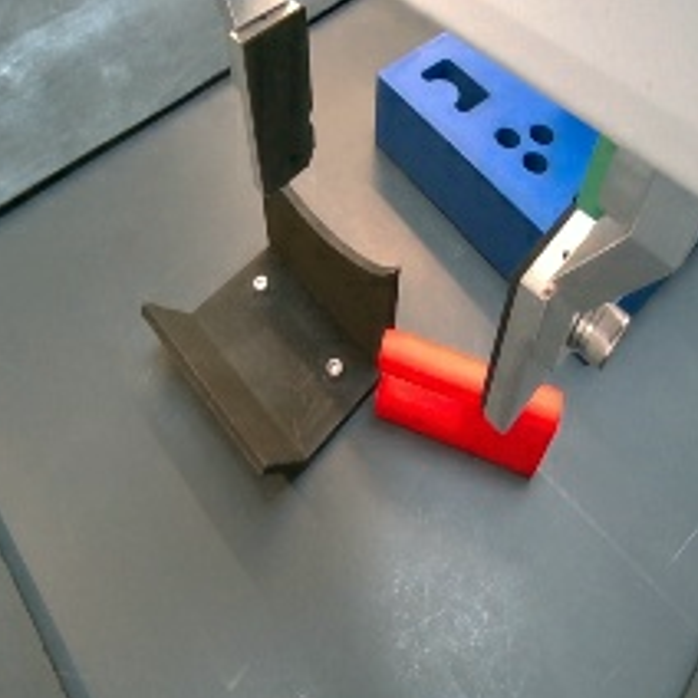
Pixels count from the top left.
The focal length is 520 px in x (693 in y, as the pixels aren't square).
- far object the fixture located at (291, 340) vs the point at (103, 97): The point at (103, 97)
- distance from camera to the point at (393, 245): 396mm
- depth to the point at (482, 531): 293mm
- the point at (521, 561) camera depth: 285mm
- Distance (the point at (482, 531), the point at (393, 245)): 178mm
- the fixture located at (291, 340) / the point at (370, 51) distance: 285mm
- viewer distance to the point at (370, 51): 517mm
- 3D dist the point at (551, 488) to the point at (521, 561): 41mm
